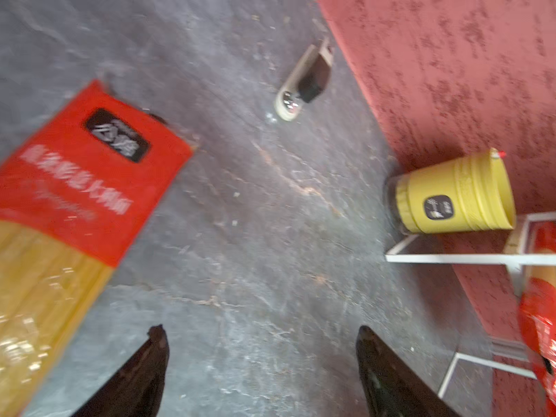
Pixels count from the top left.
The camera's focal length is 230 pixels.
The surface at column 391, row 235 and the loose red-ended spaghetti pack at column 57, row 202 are 18.9 inches apart.
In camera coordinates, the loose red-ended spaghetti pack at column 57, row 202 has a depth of 5.2 inches.
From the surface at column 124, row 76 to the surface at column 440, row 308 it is 27.1 inches.
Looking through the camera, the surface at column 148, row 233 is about 7.4 inches away.
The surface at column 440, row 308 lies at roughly 21.8 inches from the camera.
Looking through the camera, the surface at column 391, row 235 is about 18.1 inches away.
